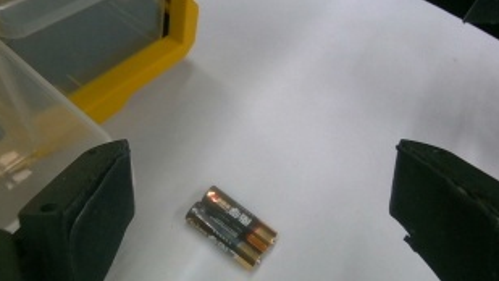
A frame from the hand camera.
Question: Can you tell whether the paired batteries is broader than 62 millimetres?
Answer: no

Question: What distance separates the paired batteries from the camera? A rough figure will do. Tell me briefly.
Answer: 206 millimetres from the camera.

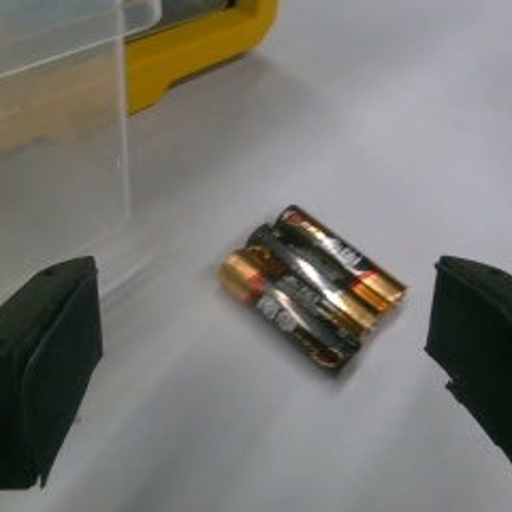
Question: Can you tell whether the batteries is broader than 22 millimetres?
Answer: yes

Question: What distance separates the batteries from the camera? A rough figure will do. Tell me briefly.
Answer: 150 millimetres from the camera.

